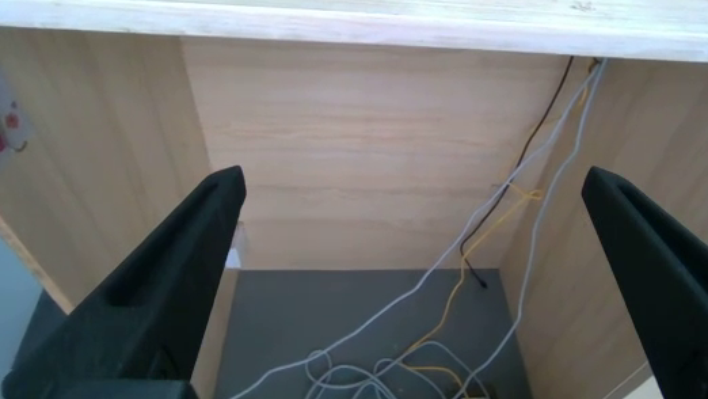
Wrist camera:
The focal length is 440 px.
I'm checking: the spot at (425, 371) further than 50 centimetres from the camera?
yes
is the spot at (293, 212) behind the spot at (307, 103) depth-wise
yes
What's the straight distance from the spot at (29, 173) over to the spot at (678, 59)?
52.2 centimetres
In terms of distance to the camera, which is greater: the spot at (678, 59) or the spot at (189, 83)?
the spot at (189, 83)
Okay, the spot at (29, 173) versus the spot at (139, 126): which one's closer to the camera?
the spot at (29, 173)
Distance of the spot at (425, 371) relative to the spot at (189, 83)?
79.7 centimetres
